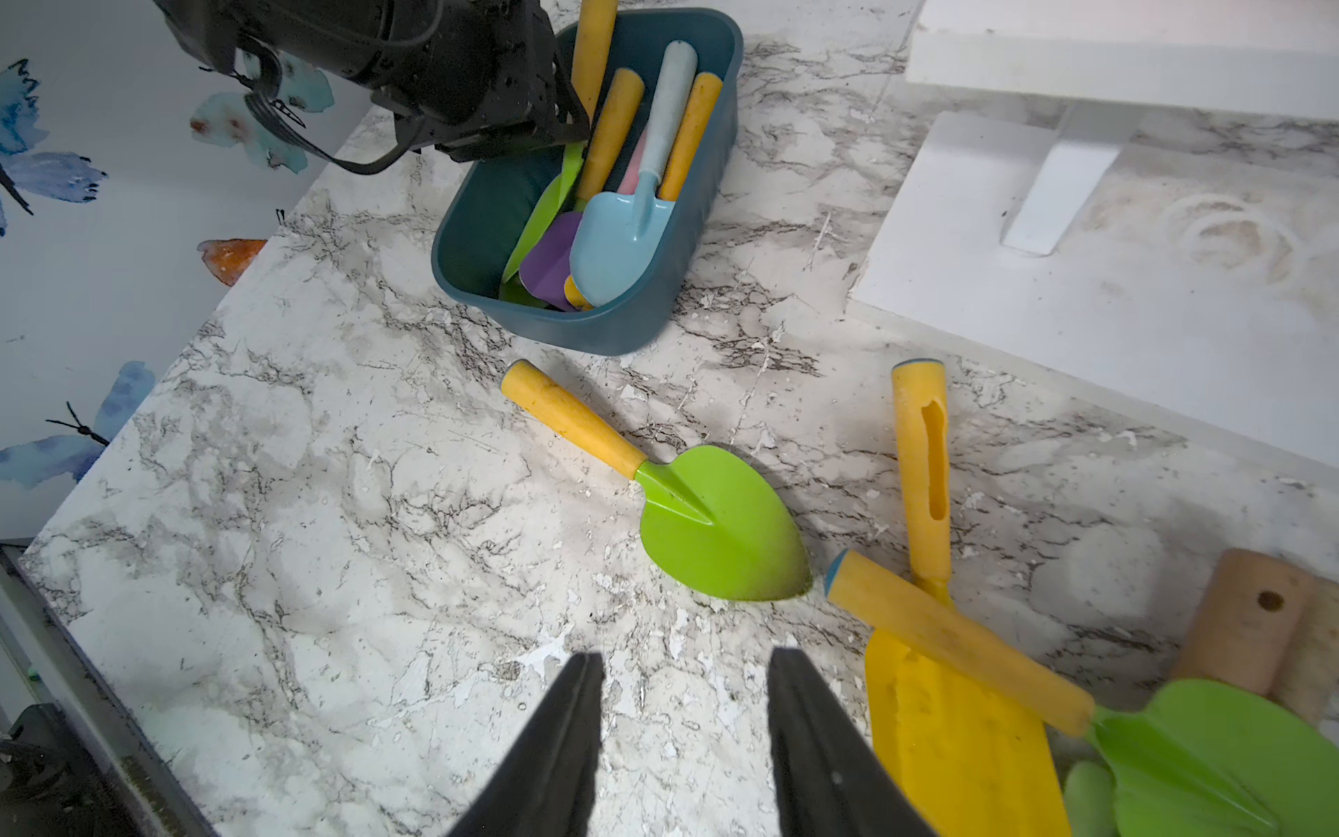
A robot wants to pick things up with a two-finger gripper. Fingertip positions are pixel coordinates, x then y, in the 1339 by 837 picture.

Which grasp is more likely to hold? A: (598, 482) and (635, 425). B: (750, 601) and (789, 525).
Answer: A

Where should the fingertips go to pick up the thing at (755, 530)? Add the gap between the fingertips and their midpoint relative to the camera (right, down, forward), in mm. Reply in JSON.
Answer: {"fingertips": [[607, 511], [667, 428]], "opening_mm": 59, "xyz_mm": [-21, 30, 284]}

